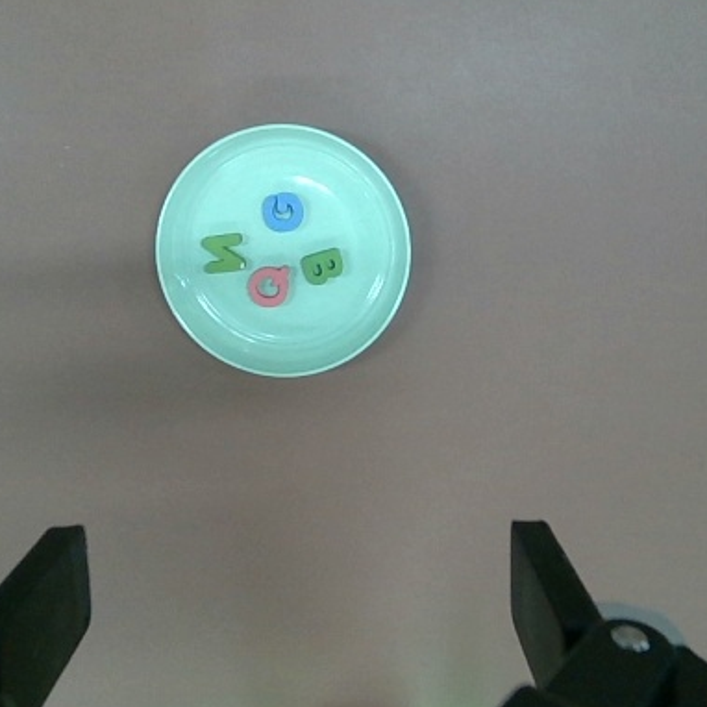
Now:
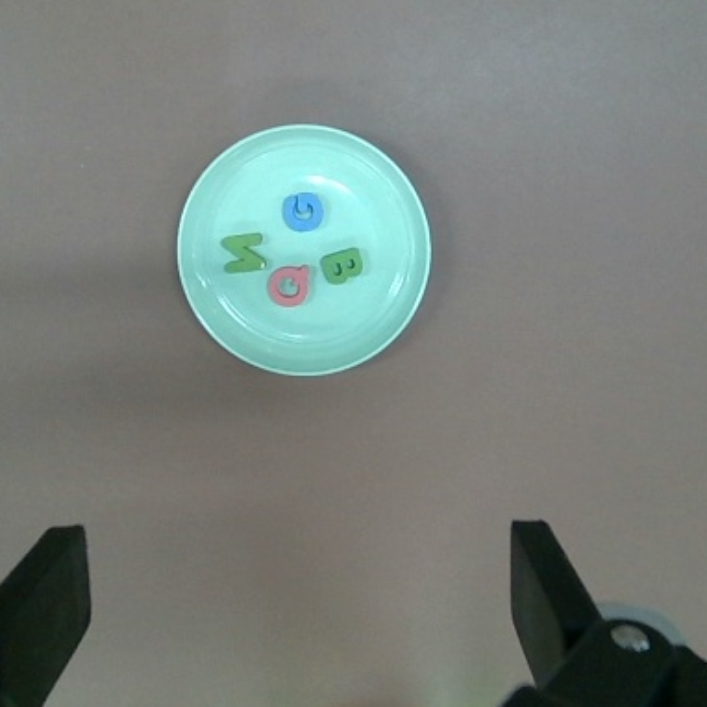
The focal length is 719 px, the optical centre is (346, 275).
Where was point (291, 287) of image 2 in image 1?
[271, 288]
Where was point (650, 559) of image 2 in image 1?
[634, 561]
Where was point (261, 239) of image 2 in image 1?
[241, 239]
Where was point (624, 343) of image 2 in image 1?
[607, 344]
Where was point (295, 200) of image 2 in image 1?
[274, 200]
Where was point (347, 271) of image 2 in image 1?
[327, 271]
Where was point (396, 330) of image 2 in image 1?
[377, 331]
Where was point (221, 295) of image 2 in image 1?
[200, 295]
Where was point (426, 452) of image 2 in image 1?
[408, 453]
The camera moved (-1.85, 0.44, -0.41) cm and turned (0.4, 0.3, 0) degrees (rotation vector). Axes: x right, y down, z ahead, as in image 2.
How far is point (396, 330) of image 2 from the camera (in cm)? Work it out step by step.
In image 1: (377, 331)
Lens distortion: small
With the camera's turn undone = (377, 331) rotated by (-0.4, -0.3, 0) degrees = (373, 336)
Shift in x = 373 − 396 = -23 px
Pixels from centre = 373 − 346 = 27 px
Depth = (focal length × move right − pixels from centre × move ahead) ÷ shift = (719 × (-1.85) − 27 × (-0.41)) ÷ (-23) = (-1330.15 − (-11.07)) ÷ (-23) = -1319.08 ÷ (-23) = 57.4 cm
